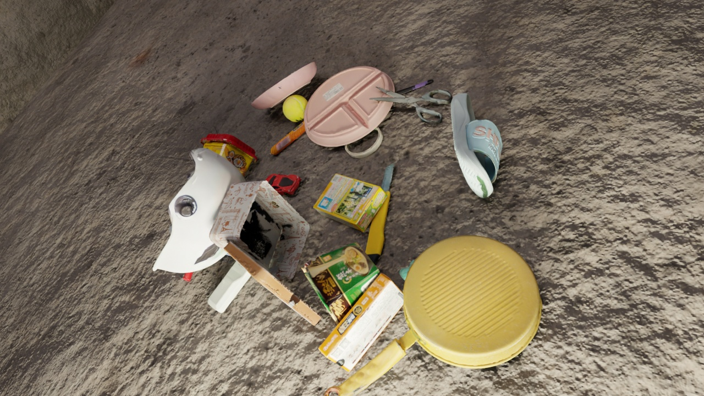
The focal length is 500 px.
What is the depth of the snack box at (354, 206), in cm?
98.2
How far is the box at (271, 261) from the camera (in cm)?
91.4
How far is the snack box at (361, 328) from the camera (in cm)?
79.7
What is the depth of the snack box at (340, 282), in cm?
83.7
